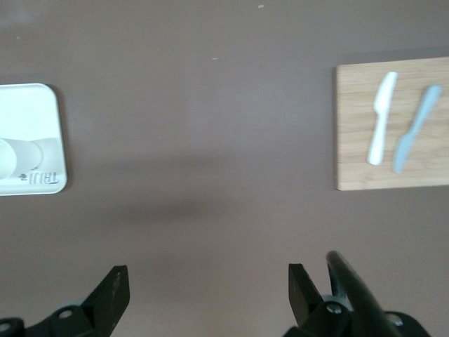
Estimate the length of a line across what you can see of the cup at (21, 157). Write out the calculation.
True span: about 6.1 cm
Endpoints: (21, 140), (21, 173)
Span in pixels = 173 - 140 = 33 px
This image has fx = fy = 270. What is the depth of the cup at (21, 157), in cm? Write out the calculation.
Depth = focal length * true span / span in pixels = 270 * 6.1 / 33 = 49.9 cm
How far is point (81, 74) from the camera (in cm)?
52.8
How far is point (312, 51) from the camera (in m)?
0.510
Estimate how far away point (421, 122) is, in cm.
50.9
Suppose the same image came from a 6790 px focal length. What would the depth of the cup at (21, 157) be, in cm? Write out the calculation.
Depth = focal length * true span / span in pixels = 6790 * 6.1 / 33 = 1255.1 cm
